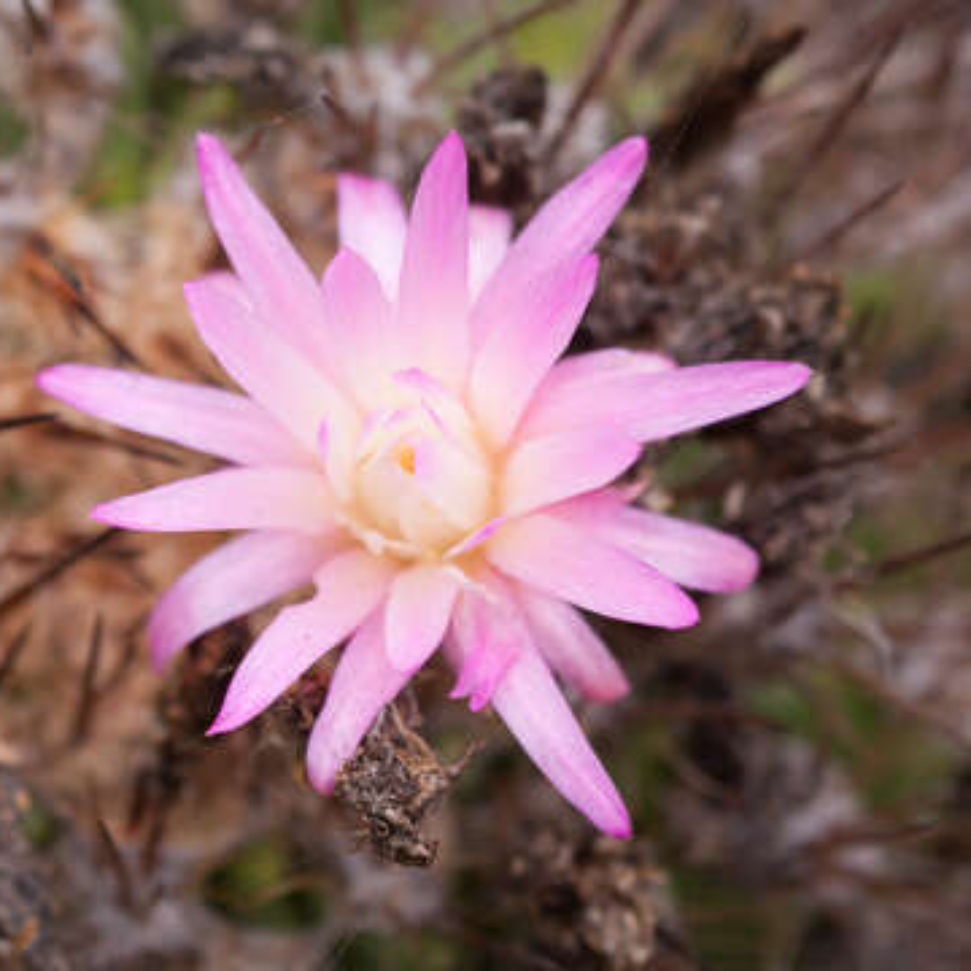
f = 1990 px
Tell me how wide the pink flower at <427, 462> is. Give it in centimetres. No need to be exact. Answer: 4 centimetres or so.
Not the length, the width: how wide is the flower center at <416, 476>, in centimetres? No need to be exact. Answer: My estimate is 1 centimetre.
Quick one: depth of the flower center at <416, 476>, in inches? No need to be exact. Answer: Maybe 4 inches.
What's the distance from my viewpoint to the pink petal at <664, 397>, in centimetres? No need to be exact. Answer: That's 11 centimetres.
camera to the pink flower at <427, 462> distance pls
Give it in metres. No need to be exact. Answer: Roughly 0.11 metres from the viewpoint.
